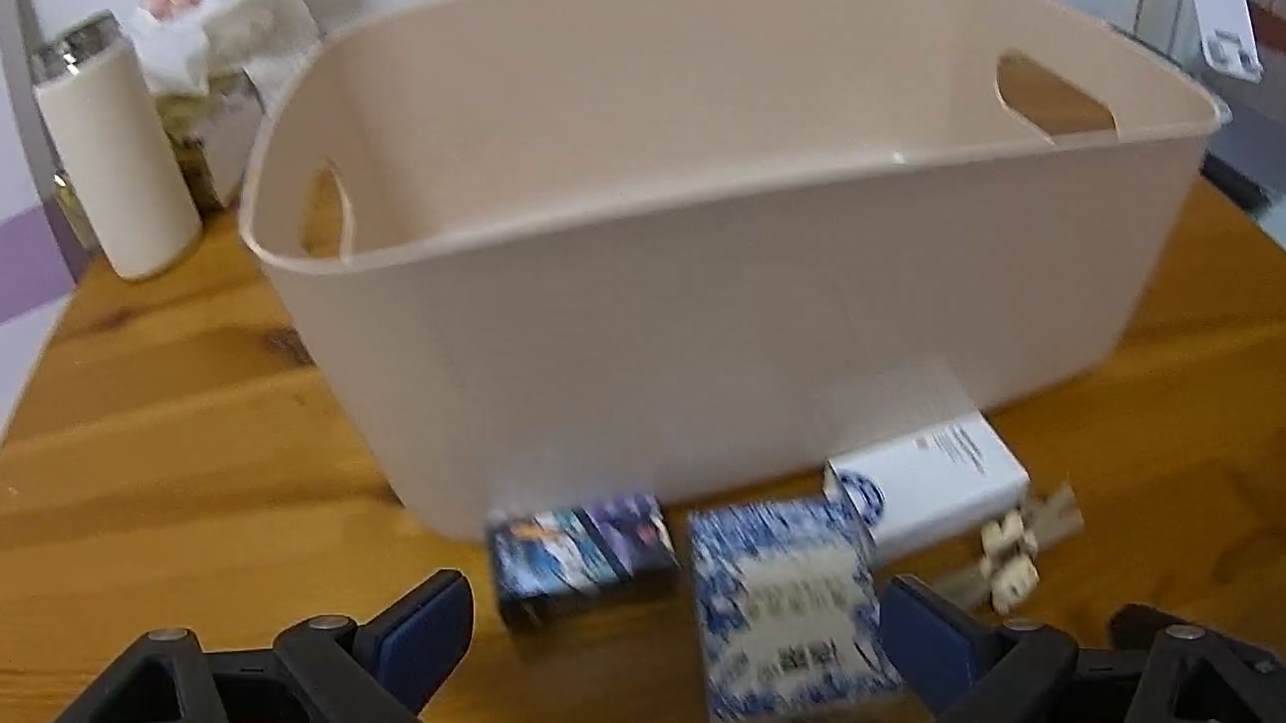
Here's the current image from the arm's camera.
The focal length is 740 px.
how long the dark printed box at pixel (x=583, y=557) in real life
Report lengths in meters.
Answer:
0.050 meters
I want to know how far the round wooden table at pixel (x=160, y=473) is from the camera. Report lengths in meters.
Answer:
0.247 meters
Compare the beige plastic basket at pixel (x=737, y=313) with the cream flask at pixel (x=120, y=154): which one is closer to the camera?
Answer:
the beige plastic basket
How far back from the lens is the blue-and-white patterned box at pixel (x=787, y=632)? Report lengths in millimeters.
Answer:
177 millimeters
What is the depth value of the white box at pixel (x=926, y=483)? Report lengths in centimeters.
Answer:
21.5 centimeters
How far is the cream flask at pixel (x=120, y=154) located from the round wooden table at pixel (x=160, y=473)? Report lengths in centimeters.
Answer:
19.1 centimeters
